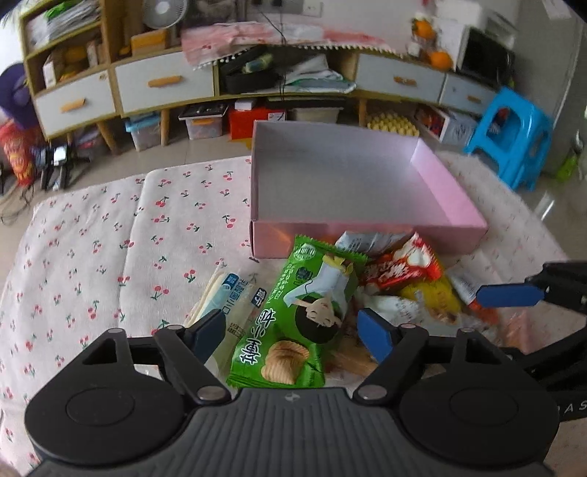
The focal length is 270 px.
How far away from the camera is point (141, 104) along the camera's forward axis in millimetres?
784

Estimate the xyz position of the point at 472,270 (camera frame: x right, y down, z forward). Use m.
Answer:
(0.201, 0.024, 0.255)

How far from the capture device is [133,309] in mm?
198

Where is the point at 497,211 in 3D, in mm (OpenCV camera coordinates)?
(318, -59, 330)

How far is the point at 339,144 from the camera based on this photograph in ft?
1.190

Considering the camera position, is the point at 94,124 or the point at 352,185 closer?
the point at 352,185

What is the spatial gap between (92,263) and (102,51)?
1.026 m

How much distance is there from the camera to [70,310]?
187mm

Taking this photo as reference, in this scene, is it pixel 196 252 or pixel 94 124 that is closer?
pixel 196 252

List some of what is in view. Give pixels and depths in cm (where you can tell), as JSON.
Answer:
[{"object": "cherry-print cloth", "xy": [91, 239], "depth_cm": 24.3}, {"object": "yellow packet", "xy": [433, 297], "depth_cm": 20.7}, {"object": "green chip bag", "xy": [297, 323], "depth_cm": 15.1}, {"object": "white packet", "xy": [228, 304]}, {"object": "blue plastic stool", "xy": [510, 135], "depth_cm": 107.8}, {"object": "red packet", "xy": [399, 265], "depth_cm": 20.9}]

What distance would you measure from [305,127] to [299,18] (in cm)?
100.1

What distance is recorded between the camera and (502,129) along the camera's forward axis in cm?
111.6

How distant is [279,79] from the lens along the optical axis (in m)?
0.879

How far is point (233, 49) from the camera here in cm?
73.3

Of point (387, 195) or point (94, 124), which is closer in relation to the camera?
point (387, 195)

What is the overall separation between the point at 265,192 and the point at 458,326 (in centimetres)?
23.6

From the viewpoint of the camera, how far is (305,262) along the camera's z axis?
0.572ft

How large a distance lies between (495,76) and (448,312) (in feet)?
5.015
